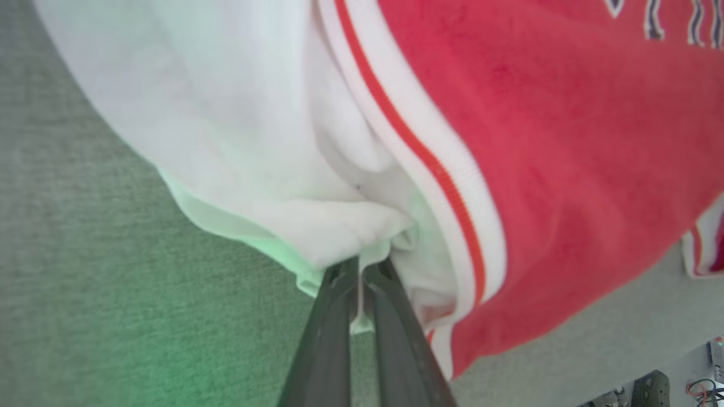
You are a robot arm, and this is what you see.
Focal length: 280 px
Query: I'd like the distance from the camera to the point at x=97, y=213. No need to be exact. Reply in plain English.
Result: 66 millimetres or so.
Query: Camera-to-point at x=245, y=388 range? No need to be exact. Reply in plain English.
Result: Approximately 88 millimetres.
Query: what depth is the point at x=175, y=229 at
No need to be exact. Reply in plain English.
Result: I'd say 73 millimetres.
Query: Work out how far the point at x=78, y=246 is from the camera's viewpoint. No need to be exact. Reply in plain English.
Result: About 67 millimetres from the camera.
